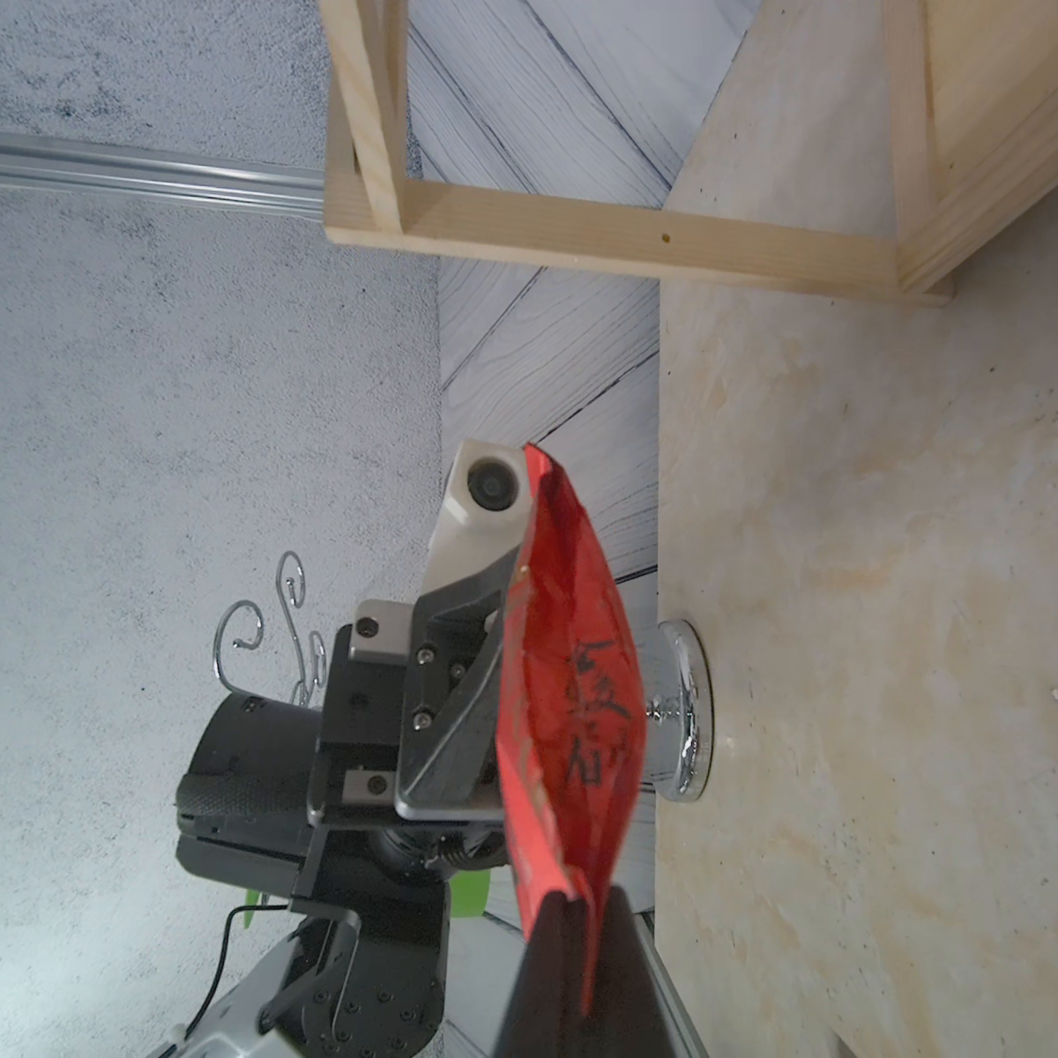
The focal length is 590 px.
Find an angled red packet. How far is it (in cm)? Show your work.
Pixel: (570, 703)
Edges: (498, 724), (645, 734)
Size in the image = √((645 - 498)² + (734 - 724)²) = 147 px
Actual size ≈ 2.5 cm
Depth = focal length × actual size / size in the image = 590 × 2.5 / 147 = 10.0 cm
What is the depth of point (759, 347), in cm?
37.9
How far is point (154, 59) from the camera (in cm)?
47.7
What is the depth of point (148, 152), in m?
0.568
